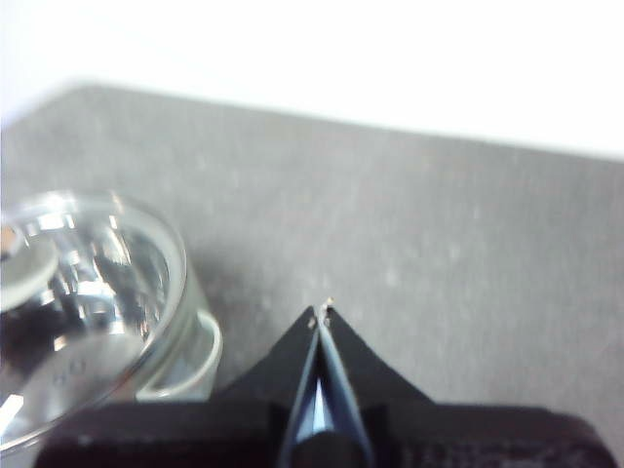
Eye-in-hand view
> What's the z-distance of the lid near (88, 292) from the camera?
Close to 421 mm.
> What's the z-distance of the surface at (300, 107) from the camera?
Close to 809 mm.
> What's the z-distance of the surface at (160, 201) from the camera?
Close to 630 mm.
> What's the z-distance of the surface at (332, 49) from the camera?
Close to 719 mm.
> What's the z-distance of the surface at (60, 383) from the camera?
Close to 414 mm.
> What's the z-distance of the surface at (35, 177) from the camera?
Close to 689 mm.
